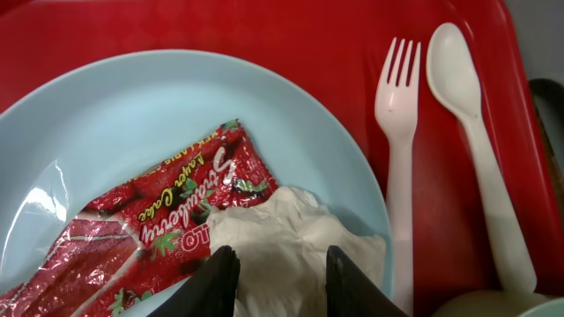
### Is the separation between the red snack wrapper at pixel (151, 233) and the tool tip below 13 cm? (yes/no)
yes

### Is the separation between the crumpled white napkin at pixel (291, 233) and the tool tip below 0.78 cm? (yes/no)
no

